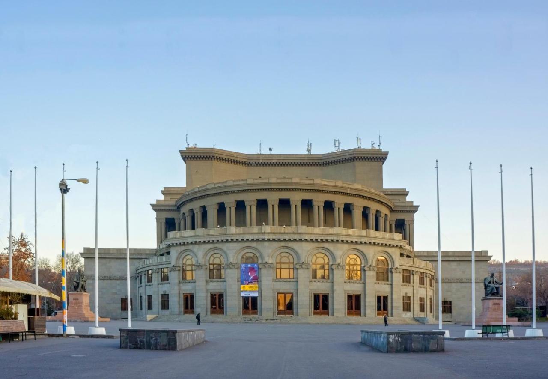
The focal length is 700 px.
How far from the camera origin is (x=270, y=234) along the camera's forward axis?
2972 inches

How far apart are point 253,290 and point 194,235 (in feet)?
30.4

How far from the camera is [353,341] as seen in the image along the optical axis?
4016 centimetres

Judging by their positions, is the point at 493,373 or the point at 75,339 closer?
the point at 493,373

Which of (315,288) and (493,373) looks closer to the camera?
(493,373)

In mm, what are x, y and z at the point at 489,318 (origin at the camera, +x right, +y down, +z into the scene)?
(19959, 11995, 64688)

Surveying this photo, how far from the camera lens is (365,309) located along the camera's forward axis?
252 feet

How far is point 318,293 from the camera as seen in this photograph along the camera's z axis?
249 feet

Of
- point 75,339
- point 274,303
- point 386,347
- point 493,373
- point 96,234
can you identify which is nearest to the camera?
point 493,373

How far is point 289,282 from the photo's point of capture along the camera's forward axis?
75.4 metres

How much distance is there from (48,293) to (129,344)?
11.7 meters

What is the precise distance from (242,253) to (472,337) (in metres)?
36.9

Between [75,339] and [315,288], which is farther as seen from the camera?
[315,288]

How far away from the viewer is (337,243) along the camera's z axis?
7681 cm

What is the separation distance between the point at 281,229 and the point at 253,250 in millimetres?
3846

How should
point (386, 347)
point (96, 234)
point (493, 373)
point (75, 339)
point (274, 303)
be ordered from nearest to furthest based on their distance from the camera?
1. point (493, 373)
2. point (386, 347)
3. point (75, 339)
4. point (96, 234)
5. point (274, 303)

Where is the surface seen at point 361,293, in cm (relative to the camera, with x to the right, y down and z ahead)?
(976, 1154, 7731)

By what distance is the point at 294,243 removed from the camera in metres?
75.9

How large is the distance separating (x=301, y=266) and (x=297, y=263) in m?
0.57

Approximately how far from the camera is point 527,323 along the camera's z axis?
234ft

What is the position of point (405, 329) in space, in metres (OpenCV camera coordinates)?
(10.49, 11.16, 55.56)

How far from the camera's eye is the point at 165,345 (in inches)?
1198

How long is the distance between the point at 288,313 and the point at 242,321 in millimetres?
5711
